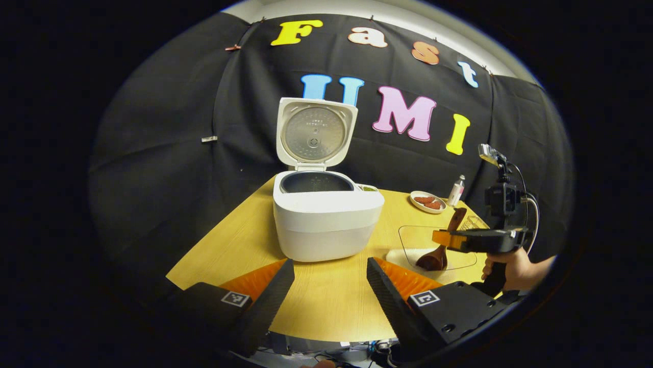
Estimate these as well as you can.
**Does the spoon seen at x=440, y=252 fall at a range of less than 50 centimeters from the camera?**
yes

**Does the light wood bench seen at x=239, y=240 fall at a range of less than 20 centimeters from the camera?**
no

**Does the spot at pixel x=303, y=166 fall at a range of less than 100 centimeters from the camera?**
yes

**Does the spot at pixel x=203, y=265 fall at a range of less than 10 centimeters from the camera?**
no

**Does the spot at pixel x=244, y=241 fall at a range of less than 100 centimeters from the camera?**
yes

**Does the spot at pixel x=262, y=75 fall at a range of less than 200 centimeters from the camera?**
yes

